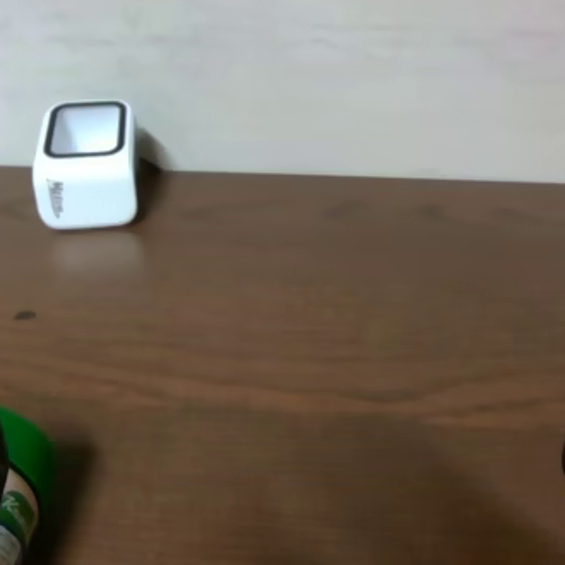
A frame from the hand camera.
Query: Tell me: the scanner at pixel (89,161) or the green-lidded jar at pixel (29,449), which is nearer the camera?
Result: The green-lidded jar
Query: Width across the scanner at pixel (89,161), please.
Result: Roughly 3.5 in
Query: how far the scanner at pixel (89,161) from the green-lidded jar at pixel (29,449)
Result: Roughly 11.9 in
